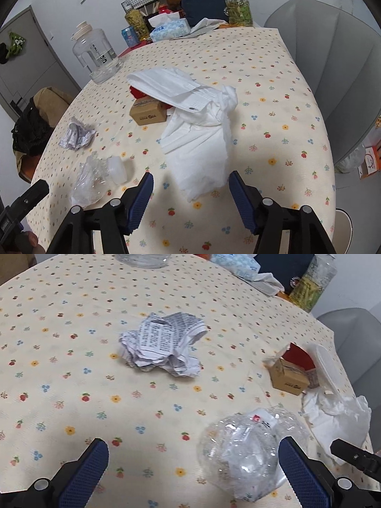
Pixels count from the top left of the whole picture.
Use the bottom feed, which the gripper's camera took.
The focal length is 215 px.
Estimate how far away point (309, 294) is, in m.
0.55
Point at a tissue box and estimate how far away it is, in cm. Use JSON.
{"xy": [234, 257], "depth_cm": 49.8}
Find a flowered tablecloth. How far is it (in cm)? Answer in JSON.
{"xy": [18, 401], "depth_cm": 13.2}
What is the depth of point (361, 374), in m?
0.55
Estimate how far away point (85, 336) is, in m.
0.20
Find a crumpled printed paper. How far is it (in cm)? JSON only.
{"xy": [164, 344], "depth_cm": 18.3}
